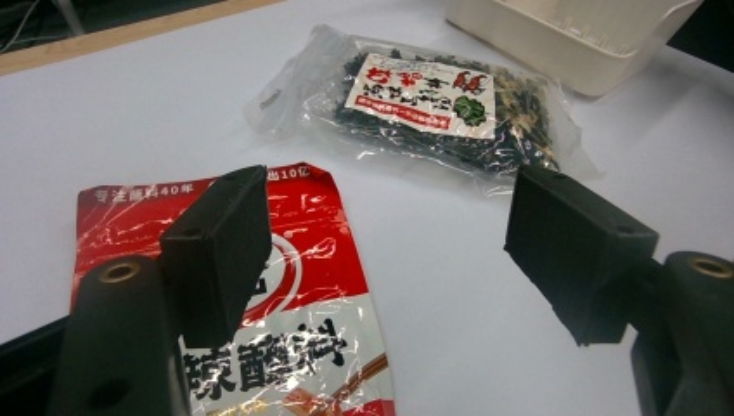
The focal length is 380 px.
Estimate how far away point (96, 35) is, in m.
0.40
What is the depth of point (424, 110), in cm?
30.9
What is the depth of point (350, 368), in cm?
19.0
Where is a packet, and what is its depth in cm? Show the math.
Position in the image: (421, 103)
Endpoints: (276, 76), (582, 151)
Apparent size = sqrt((582 - 276)**2 + (151 - 76)**2) = 315 px
True size ~ 27.9 cm
Distance = focal length * true size / apparent size = 380 * 27.9 / 315 = 33.7 cm
